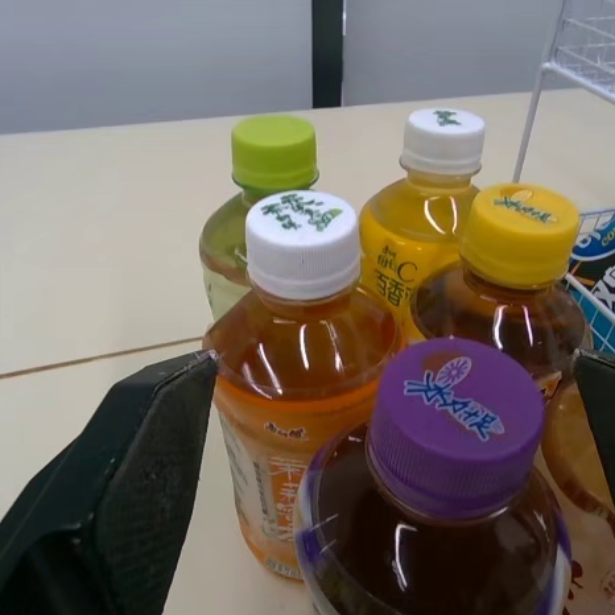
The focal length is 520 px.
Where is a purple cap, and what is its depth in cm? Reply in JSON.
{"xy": [454, 432], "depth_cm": 8.2}
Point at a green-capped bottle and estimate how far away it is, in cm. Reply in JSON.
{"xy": [273, 145], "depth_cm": 18.3}
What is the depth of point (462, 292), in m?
0.153
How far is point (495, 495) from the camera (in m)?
0.085
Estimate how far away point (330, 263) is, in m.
0.133
